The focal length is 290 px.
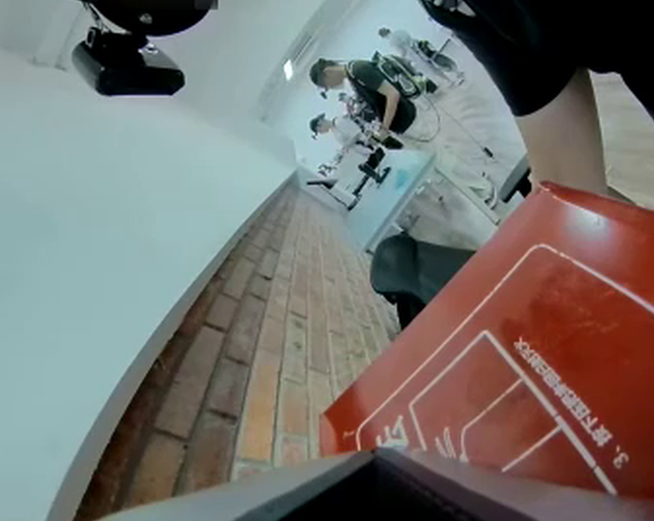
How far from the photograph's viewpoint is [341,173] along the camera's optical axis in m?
3.202

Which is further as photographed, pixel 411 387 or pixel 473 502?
pixel 411 387

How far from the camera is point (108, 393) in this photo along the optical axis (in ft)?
0.618

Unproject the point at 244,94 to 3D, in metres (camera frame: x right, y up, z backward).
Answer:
(-0.877, 1.730, -2.888)

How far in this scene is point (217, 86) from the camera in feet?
9.021

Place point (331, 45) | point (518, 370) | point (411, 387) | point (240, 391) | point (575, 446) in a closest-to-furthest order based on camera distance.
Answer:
point (575, 446)
point (518, 370)
point (411, 387)
point (240, 391)
point (331, 45)

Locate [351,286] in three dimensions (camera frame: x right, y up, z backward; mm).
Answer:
(100, -109, -1210)

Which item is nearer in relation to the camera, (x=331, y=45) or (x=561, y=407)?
(x=561, y=407)

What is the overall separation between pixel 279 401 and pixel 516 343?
443 mm

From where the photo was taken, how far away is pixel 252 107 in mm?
2995

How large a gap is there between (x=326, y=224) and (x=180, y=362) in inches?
68.23

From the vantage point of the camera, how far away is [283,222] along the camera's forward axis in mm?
1502

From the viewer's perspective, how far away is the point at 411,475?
0.070m

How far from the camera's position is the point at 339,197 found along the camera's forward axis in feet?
10.207

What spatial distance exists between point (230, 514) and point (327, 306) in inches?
33.85

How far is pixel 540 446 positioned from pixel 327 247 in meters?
1.483

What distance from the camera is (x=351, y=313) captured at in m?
0.960

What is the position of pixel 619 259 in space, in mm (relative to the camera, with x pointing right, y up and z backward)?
(100, 4, -72)

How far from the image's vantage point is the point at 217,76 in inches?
106.01

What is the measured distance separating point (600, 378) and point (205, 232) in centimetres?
58.1

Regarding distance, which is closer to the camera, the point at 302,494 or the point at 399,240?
the point at 302,494

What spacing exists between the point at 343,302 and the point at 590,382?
0.961 meters

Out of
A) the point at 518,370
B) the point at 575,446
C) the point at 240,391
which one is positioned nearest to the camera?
the point at 575,446
